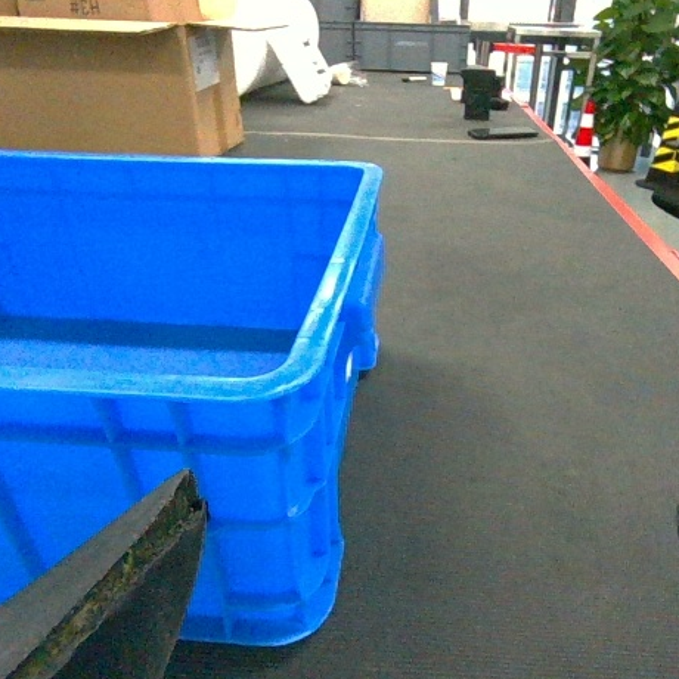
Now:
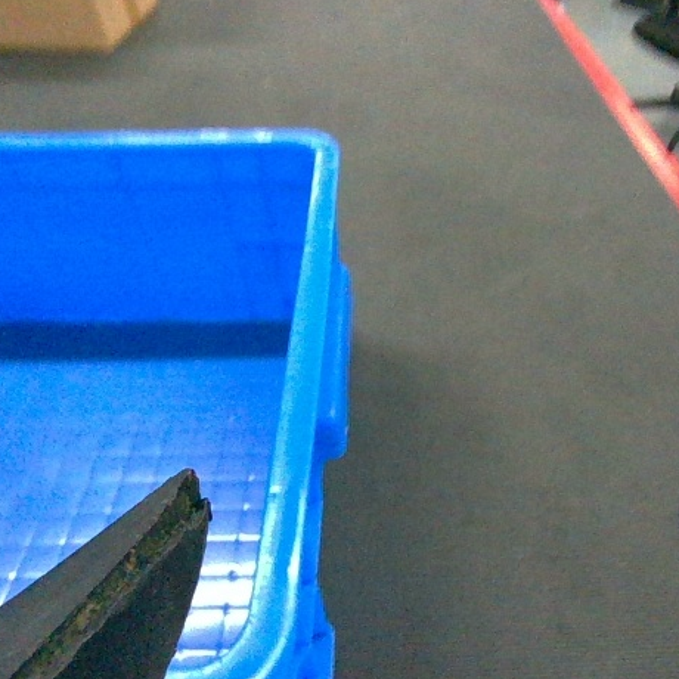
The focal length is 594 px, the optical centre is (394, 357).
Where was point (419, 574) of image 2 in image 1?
[426, 513]
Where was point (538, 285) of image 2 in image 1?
[549, 327]
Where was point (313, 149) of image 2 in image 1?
[362, 169]
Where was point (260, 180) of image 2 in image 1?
[318, 193]
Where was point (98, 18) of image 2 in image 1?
[195, 140]
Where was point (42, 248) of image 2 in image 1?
[136, 247]
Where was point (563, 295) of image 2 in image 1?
[572, 334]
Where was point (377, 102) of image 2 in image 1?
[417, 206]
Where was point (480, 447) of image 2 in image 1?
[489, 430]
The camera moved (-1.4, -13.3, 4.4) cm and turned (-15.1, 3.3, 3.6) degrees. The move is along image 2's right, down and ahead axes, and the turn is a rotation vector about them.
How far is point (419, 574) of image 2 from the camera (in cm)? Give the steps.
Same point in image 1: (426, 513)
Lens distortion: small
Without the rotation = (426, 513) rotated by (15.1, -3.3, -3.6) degrees = (396, 352)
Disparity in y = 352 - 574 = -222 px
Pixels from centre = 352 - 357 = -5 px
Depth = (focal length * move down - pixels from centre * move ahead) / disparity = (594 * (-13.3) - (-5) * 4.4) / (-222) = (-7900.2 - (-22)) / (-222) = -7878.2 / (-222) = 35.5 cm
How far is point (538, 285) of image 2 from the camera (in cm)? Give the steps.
Same point in image 1: (549, 327)
Lens distortion: small
Without the rotation = (549, 327) rotated by (15.1, -3.3, -3.6) degrees = (512, 156)
Disparity in y = 156 - 285 = -129 px
Pixels from centre = 156 - 357 = -201 px
Depth = (focal length * move down - pixels from centre * move ahead) / disparity = (594 * (-13.3) - (-201) * 4.4) / (-129) = (-7900.2 - (-884.4)) / (-129) = -7015.8 / (-129) = 54.4 cm
